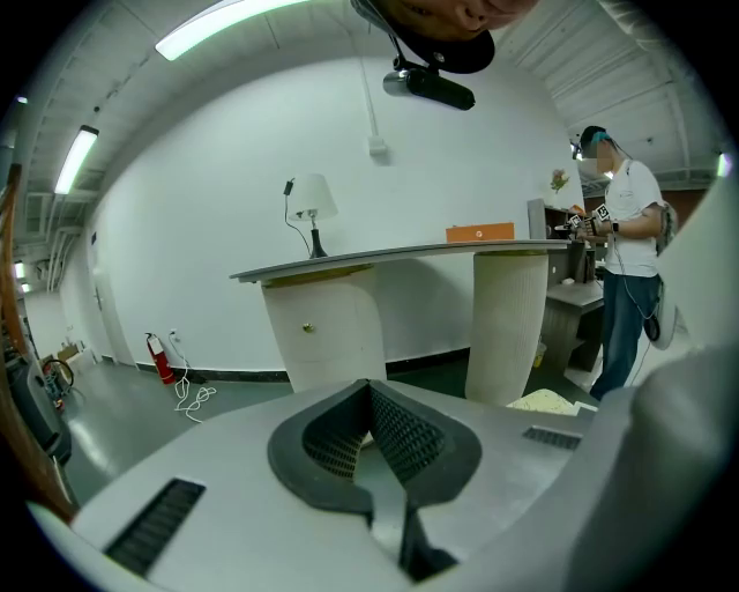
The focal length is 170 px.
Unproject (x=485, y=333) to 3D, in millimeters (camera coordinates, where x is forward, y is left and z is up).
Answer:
(584, -450, -143)

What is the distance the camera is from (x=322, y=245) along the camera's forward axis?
898 mm

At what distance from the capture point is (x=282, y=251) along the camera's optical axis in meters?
0.894

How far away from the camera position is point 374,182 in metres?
0.830

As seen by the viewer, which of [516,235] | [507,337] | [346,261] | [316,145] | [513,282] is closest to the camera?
[346,261]

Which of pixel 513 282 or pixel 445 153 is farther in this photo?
pixel 445 153

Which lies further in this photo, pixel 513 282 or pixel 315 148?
pixel 315 148

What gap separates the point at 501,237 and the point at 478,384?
0.601 m

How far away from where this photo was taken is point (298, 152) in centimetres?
77.0

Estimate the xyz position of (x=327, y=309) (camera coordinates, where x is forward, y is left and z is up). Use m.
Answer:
(0.444, 0.104, -0.034)

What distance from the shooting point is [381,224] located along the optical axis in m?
0.883

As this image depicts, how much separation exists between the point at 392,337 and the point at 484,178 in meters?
1.123

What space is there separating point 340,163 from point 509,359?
1.195 meters

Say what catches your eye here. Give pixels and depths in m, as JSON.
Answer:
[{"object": "small lamp", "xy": [308, 207], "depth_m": 0.625}, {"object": "long white curved counter", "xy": [329, 330], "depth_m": 0.456}]

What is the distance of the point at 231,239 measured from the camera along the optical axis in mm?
862

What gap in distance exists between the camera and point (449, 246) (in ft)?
1.278

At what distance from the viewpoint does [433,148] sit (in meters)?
0.782

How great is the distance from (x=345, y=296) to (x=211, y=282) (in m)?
1.056
